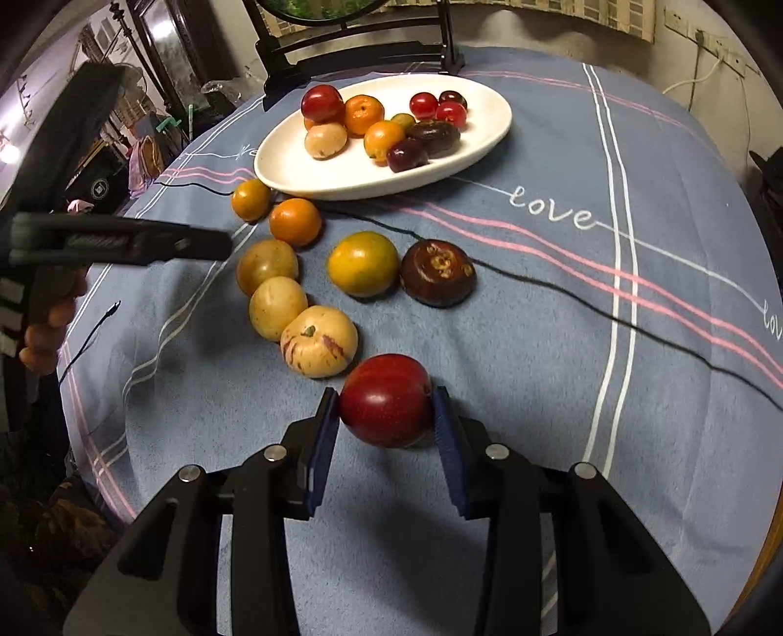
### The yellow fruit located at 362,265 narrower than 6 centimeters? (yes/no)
yes

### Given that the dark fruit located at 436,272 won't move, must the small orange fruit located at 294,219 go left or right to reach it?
right

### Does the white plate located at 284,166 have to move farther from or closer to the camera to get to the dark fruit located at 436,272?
closer

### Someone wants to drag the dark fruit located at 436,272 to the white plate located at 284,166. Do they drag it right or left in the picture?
left

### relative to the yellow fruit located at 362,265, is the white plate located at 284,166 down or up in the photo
up

